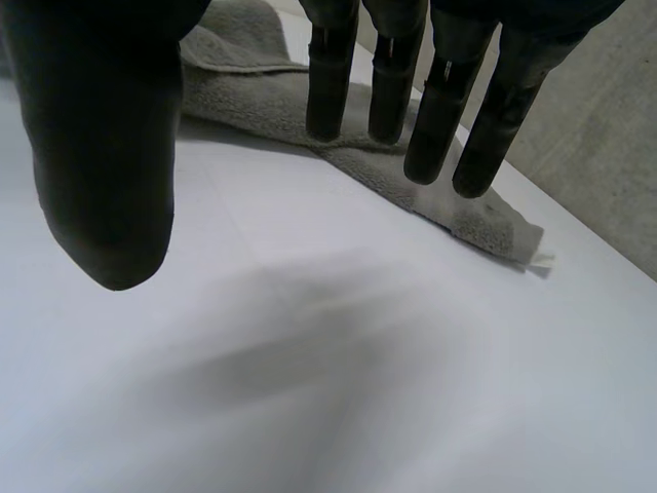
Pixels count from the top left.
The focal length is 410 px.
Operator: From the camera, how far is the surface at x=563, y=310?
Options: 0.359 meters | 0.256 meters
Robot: 0.359 meters
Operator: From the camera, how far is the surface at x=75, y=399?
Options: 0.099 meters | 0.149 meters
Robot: 0.149 meters
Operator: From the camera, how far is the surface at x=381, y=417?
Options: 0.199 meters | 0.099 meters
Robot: 0.199 meters
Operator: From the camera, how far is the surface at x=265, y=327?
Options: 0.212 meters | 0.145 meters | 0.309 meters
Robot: 0.212 meters
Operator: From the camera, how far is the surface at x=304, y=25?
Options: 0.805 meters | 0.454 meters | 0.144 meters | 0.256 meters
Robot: 0.805 meters
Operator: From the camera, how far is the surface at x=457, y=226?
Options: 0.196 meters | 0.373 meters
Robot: 0.373 meters
